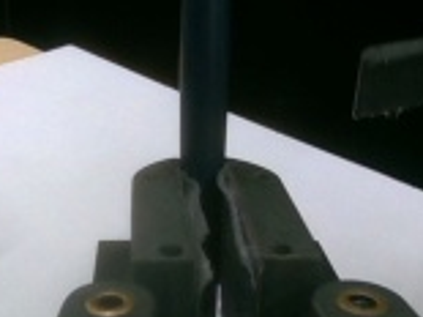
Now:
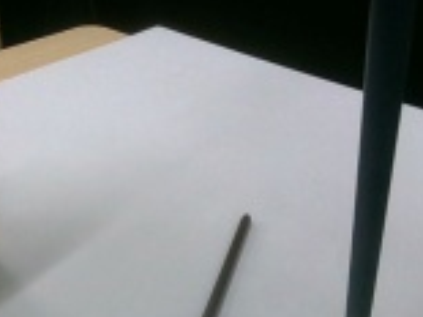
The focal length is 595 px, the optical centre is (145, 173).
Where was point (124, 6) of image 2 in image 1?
[39, 20]
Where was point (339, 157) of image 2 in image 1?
hidden
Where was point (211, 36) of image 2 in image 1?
[124, 53]
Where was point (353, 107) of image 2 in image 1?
[251, 141]
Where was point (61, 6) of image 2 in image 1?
out of view
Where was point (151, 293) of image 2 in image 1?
out of view
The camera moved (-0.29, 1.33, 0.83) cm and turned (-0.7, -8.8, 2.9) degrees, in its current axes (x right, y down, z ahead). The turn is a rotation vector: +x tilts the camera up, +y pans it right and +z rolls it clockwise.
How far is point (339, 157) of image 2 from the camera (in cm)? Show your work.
In image 1: hidden, so can't triangulate
Estimated depth ≈ 42.4 cm
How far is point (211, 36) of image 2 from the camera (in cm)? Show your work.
In image 1: (124, 53)
Lens distortion: small
Without the rotation = (124, 53) rotated by (0.7, 8.8, -2.9) degrees = (209, 44)
Shift in y = 44 − 36 = 8 px, too small to triangulate
Estimated depth ≈ 123.3 cm
